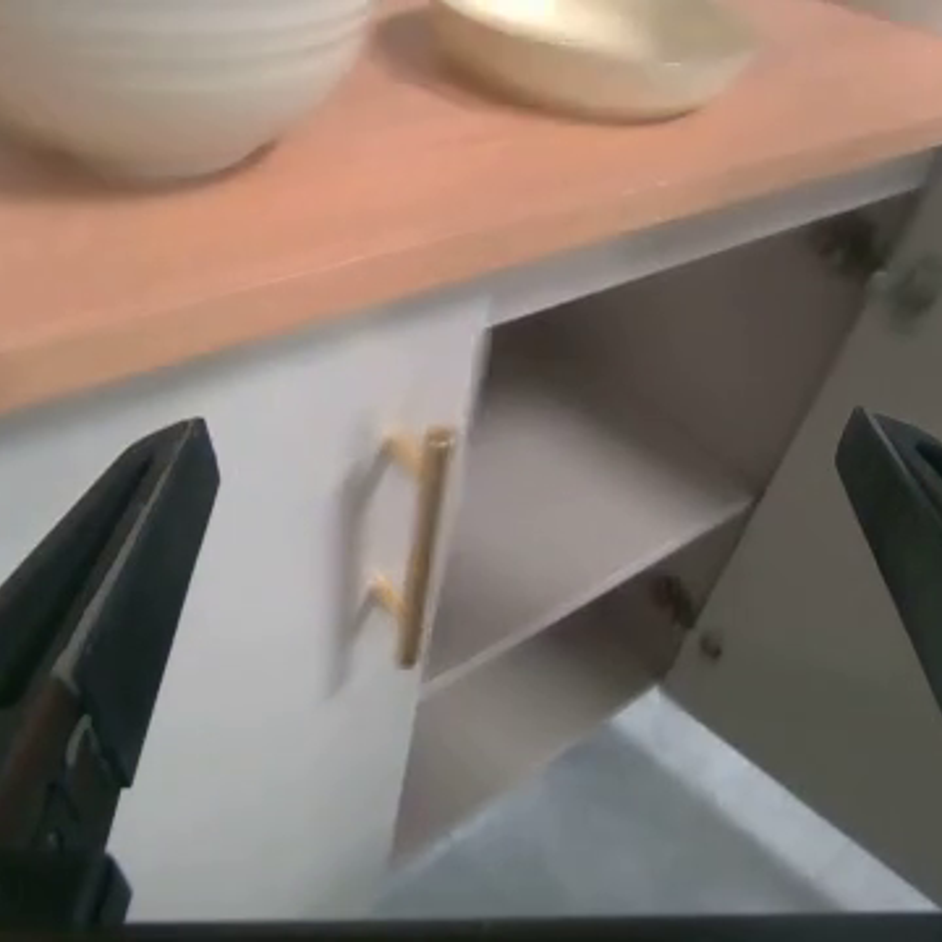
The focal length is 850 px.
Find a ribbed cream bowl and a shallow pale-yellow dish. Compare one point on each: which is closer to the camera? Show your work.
Ribbed cream bowl: at (147, 74), depth ~ 19.4 cm
Shallow pale-yellow dish: at (600, 53), depth ~ 30.5 cm
Compare the depths: 19.4 < 30.5
Closer: ribbed cream bowl
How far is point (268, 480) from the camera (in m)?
0.272
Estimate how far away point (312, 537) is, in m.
0.311
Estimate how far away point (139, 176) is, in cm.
21.5
